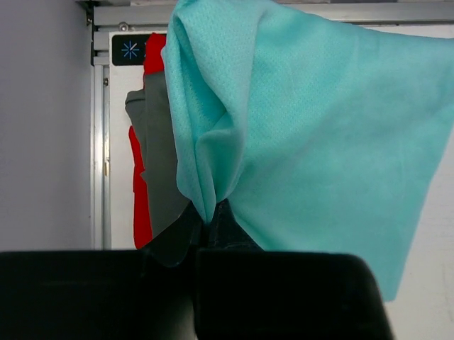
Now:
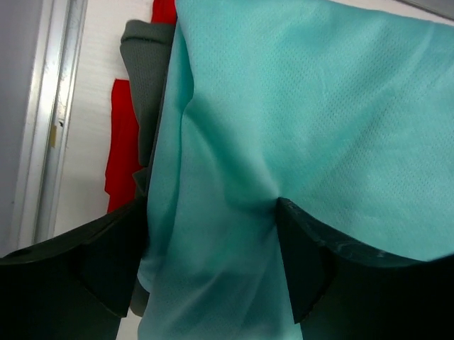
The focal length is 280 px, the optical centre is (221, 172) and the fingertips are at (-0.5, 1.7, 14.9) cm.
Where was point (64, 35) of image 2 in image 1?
[103, 108]
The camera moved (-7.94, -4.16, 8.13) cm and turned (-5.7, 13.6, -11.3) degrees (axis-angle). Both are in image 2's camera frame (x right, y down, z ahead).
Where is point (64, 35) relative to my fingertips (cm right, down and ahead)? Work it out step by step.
Match in image 1: (103, 108)
Lens distortion: small
Corrected for the turn = (103, 108) rotated by (5.7, -13.6, 11.3) degrees = (30, 33)
Disparity in x = 30 - 64 = -34 px
Pixels from centre = 30 - 221 = -191 px
Depth = (focal length · move right - pixels from centre · move ahead) / disparity = (280 · (-7.94) - (-191) · 8.13) / (-34) = (-2223.2 - (-1552.83)) / (-34) = -670.37 / (-34) = 19.7 cm
Right of the camera ≈ -11.2 cm
Down from the camera ≈ -9.8 cm
Offset = (right, down, depth) - fingertips = (-11.2, -9.8, 19.7) - (-0.5, 1.7, 14.9) = (-10.7, -11.5, 4.8) cm
Between the fingers? no
